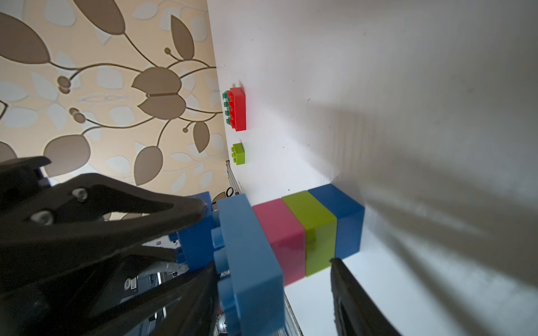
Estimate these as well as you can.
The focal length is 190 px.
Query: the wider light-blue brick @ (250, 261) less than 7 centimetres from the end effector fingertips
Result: yes
